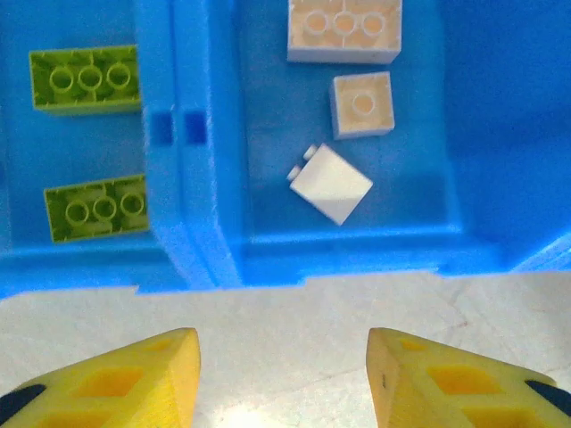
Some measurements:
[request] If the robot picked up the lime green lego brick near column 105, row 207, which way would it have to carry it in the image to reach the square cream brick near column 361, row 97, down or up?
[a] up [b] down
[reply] a
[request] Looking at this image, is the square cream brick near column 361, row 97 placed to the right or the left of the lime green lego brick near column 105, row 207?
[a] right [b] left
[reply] a
